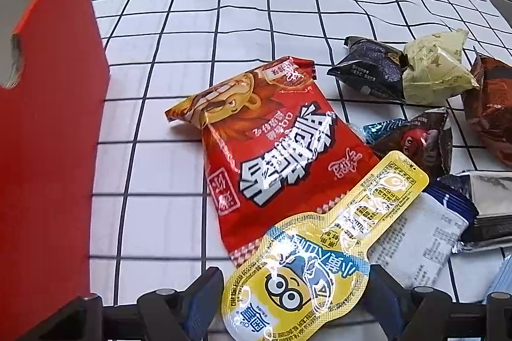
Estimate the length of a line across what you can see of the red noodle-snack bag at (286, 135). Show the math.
Physical size ≈ 8.0 cm
Edge pixels: (207, 185), (332, 108)
Size in pixels = √((332 - 207)² + (185 - 108)²) = 147 px
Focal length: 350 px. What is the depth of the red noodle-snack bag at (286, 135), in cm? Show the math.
Depth = focal length × physical size / size in pixels = 350 × 8.0 / 147 = 19.0 cm
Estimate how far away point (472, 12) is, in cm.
36.8
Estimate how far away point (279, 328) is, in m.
0.14
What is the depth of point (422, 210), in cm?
18.0
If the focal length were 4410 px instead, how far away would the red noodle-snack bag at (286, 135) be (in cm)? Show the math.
Depth = focal length × physical size / size in pixels = 4410 × 8.0 / 147 = 240.0 cm
